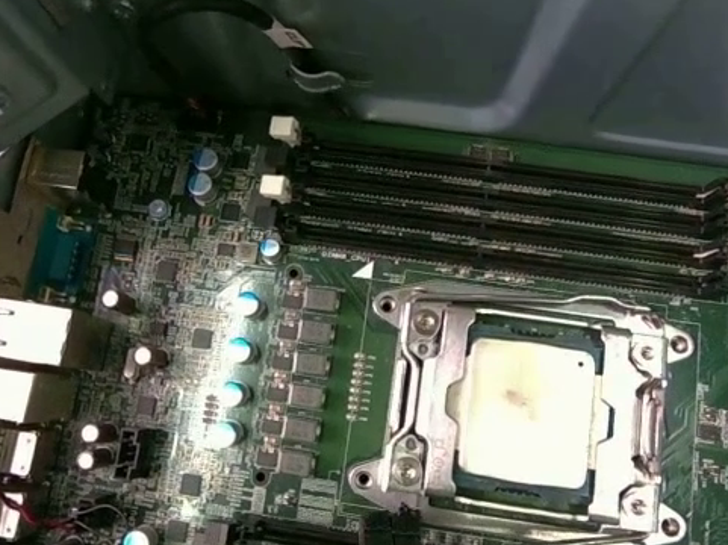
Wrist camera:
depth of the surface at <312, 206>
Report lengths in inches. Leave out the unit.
7.9

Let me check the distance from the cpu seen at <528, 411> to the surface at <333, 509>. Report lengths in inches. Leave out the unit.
2.6

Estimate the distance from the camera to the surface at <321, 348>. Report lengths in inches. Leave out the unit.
7.6

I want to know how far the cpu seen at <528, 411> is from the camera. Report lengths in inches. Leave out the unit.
7.2

